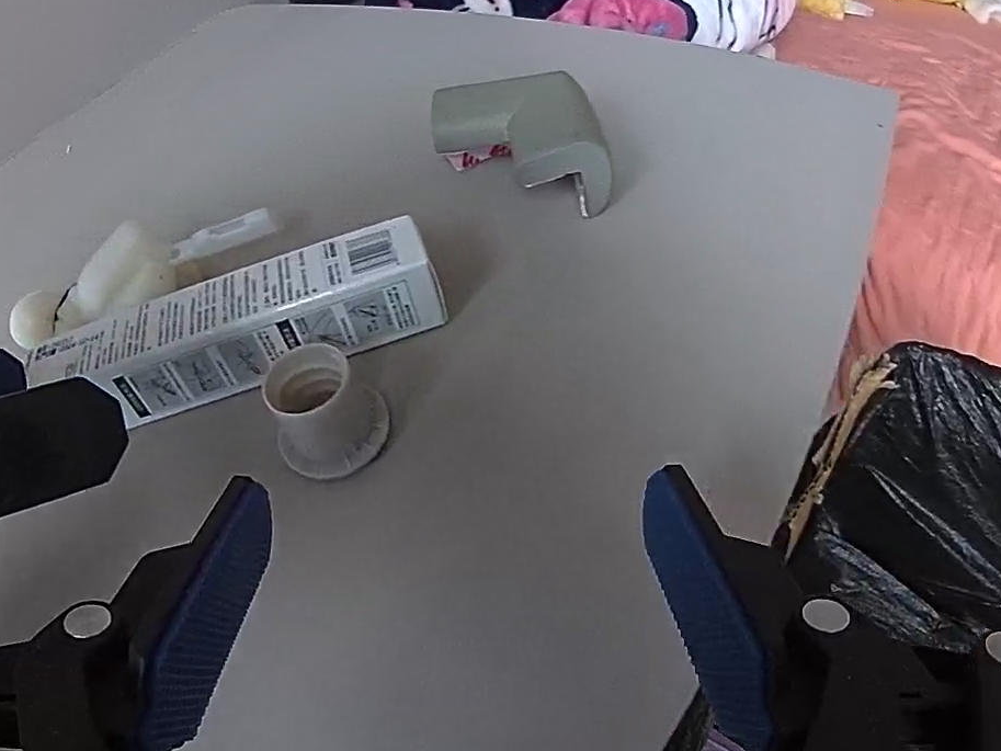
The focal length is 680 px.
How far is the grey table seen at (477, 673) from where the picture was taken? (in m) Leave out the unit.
0.136

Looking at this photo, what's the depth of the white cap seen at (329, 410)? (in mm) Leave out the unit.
164

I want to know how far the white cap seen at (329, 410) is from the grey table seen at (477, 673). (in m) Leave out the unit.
0.073

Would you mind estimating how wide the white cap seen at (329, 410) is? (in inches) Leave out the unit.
1.2

